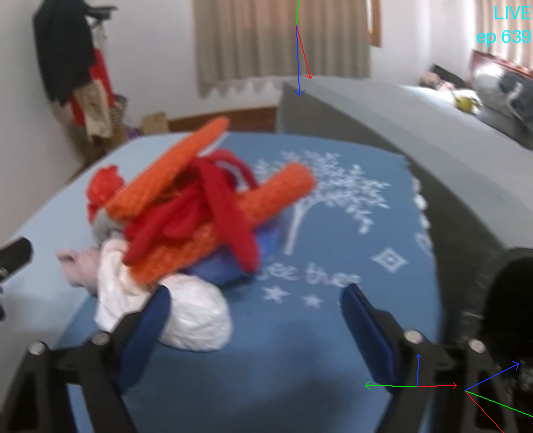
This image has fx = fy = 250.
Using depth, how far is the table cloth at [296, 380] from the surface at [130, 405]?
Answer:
Roughly 11.5 centimetres
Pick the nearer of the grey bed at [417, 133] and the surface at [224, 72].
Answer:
The grey bed at [417, 133]
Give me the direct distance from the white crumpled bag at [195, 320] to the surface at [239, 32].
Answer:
Roughly 209.9 centimetres
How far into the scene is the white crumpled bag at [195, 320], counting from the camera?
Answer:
Roughly 13.9 centimetres
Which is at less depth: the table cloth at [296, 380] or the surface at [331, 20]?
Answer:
The table cloth at [296, 380]
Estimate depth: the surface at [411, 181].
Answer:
Roughly 32.5 centimetres
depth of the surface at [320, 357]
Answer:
Roughly 14.6 centimetres
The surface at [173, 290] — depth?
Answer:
Roughly 14.7 centimetres
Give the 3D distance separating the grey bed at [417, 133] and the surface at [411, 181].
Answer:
Roughly 44.8 centimetres
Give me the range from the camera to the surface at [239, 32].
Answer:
Roughly 157.5 centimetres
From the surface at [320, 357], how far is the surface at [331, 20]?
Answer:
Roughly 236.6 centimetres
